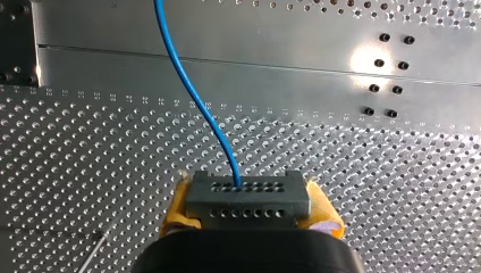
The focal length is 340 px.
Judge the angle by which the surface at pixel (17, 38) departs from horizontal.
2°
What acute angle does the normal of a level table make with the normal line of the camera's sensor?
17°
